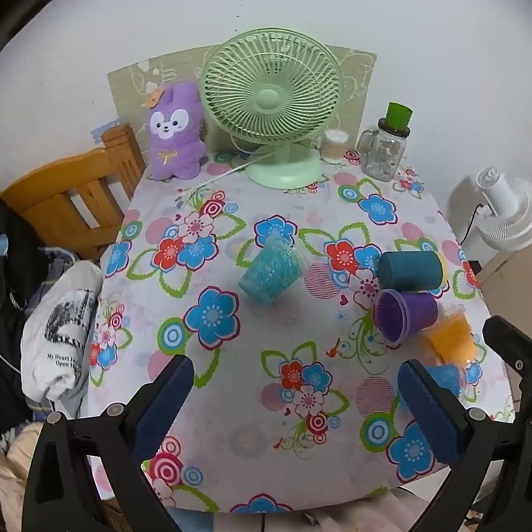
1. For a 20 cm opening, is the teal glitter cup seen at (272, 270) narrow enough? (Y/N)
Y.
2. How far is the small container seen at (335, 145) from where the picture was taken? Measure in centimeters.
Approximately 50.6 cm.
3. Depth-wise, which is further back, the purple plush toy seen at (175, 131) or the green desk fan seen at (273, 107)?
The purple plush toy.
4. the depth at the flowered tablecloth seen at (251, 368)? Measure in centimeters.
Approximately 31.7 cm.
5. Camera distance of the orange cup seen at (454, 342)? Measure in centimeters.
Approximately 30.0 cm.
